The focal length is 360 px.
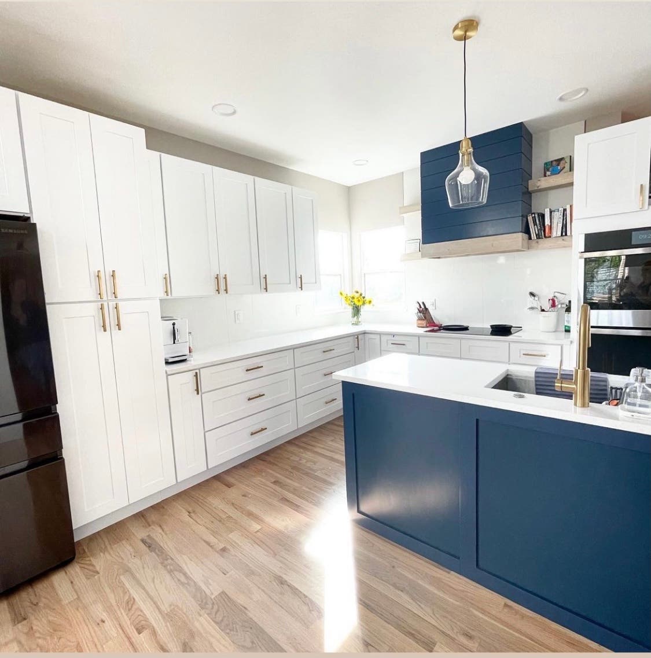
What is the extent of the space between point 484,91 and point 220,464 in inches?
128

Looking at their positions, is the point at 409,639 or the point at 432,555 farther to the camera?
the point at 432,555

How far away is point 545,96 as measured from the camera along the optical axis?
2.54 meters

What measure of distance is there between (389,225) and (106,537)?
3957 mm

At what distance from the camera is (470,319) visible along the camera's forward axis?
385 centimetres

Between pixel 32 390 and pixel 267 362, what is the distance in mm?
1534

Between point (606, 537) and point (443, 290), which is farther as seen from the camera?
point (443, 290)

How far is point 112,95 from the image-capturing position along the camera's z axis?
2.28 meters

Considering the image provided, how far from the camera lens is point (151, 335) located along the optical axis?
2.26 metres

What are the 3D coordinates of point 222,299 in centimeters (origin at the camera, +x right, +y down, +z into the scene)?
(-94, -27, 327)

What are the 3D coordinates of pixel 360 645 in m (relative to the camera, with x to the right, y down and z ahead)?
(0.13, 1.21, 1.36)

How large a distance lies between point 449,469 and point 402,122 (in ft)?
8.49

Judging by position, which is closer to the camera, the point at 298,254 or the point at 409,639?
the point at 409,639

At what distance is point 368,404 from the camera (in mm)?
1884

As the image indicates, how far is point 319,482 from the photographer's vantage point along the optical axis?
256 centimetres

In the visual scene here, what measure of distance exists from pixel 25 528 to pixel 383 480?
1750mm

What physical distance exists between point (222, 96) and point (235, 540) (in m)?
2.74

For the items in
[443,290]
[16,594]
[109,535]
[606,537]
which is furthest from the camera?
[443,290]

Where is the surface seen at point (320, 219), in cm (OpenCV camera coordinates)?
(-6, -134, 436)

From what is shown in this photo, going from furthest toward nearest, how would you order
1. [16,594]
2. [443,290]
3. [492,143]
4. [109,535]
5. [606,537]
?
[443,290] → [492,143] → [109,535] → [16,594] → [606,537]

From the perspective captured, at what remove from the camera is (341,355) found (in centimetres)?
370

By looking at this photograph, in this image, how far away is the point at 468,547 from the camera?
1603mm

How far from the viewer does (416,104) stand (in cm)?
256
